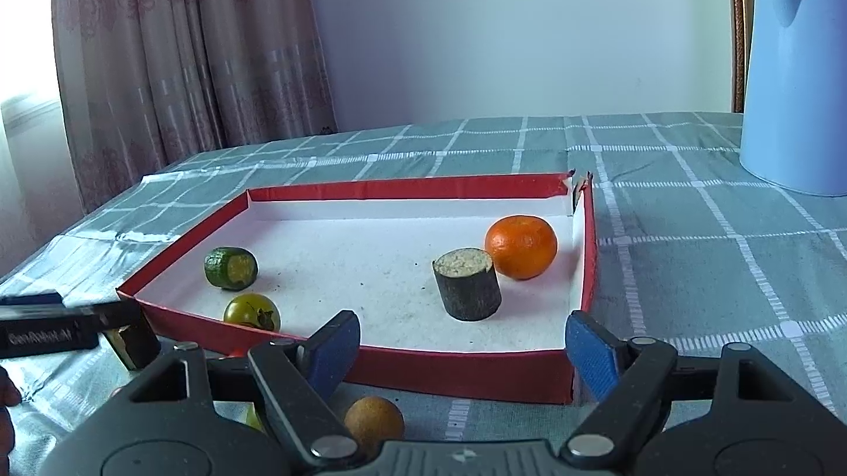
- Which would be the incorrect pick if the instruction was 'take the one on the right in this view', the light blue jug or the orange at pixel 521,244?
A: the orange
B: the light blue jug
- A: the orange
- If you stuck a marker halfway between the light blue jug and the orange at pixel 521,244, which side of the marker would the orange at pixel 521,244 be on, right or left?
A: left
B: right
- A: left
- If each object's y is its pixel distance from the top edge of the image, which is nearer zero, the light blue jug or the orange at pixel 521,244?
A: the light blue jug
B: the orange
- A: the light blue jug
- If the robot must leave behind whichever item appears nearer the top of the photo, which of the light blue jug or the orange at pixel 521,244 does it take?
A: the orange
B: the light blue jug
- A: the orange
